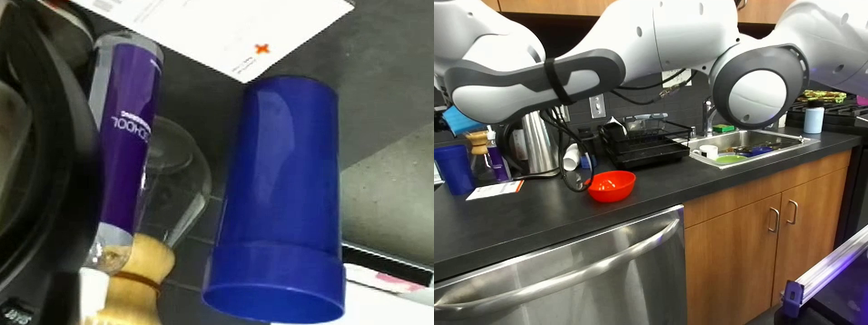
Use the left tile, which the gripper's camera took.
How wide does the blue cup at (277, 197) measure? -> 7.0 cm
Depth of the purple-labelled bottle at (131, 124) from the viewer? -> 39.9 cm
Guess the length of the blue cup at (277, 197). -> 16.4 cm
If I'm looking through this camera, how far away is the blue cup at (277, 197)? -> 40.4 cm
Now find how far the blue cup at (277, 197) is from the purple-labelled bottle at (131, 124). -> 9.9 cm
